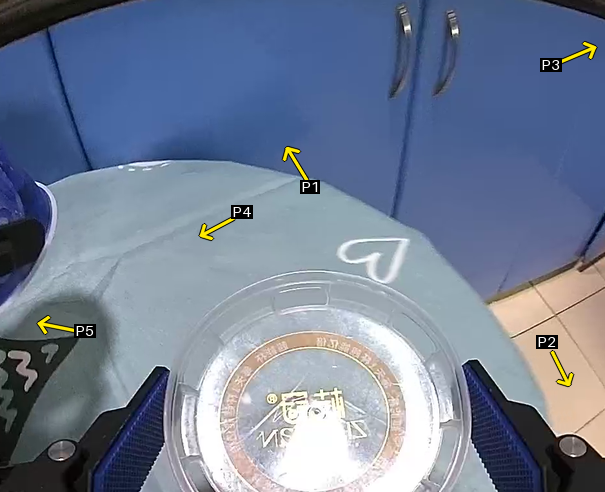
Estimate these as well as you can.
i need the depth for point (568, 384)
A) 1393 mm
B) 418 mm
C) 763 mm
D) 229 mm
C
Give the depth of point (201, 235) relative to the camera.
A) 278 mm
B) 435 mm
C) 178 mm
A
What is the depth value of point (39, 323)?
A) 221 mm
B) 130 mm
A
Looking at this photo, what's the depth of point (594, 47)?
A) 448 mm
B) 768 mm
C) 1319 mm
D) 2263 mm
A
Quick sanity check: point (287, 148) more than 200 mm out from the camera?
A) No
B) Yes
B
